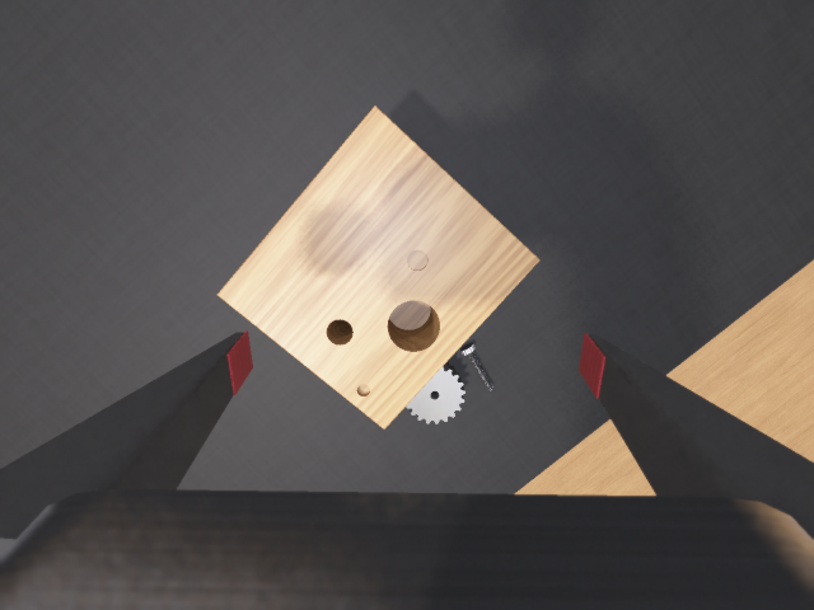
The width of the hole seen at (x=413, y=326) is 2.5 centimeters.
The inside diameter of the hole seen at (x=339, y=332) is 1.3 centimeters.
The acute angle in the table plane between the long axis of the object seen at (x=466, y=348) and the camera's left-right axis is 59 degrees.
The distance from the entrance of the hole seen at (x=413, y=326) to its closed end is 4.6 centimeters.
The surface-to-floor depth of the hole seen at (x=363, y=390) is 0.4 centimeters.
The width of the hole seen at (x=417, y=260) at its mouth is 1.0 centimeters.
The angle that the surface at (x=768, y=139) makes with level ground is 0 degrees.
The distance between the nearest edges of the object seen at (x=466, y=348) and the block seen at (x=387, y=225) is 2.3 centimeters.
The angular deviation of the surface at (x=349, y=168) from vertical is 90 degrees.
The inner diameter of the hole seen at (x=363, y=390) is 0.6 centimeters.
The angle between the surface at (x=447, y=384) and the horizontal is 0 degrees.
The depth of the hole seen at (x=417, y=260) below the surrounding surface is 0.3 centimeters.
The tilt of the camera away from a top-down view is 10 degrees.
